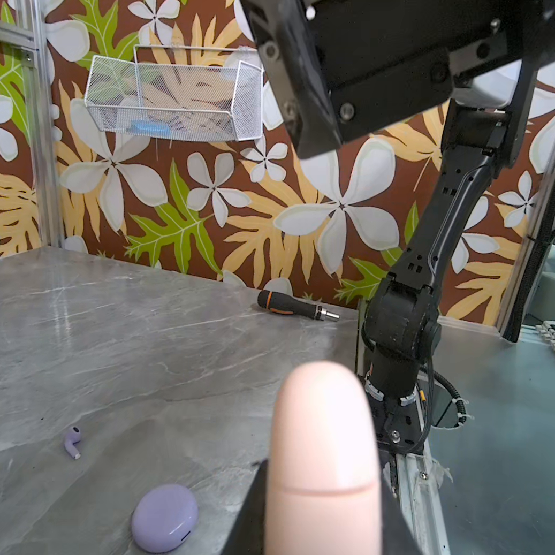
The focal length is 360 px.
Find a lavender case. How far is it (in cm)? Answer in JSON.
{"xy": [165, 519], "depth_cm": 28.6}
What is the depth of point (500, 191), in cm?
67.0
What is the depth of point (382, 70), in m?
0.153
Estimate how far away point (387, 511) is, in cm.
7.4
